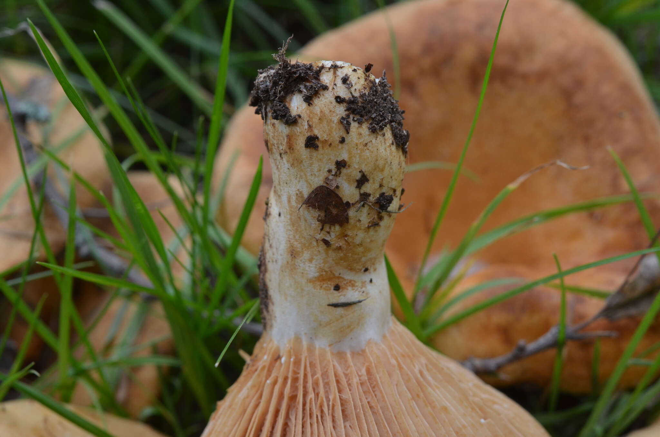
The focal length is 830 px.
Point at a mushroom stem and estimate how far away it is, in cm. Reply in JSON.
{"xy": [327, 201], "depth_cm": 12.2}
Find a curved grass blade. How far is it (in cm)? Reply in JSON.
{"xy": [559, 344], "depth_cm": 16.1}
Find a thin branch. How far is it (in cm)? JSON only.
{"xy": [532, 348], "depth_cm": 16.4}
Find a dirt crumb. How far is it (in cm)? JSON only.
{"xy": [284, 86], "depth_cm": 12.0}
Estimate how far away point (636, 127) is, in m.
0.20
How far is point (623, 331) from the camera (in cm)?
17.6
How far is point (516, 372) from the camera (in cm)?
18.0
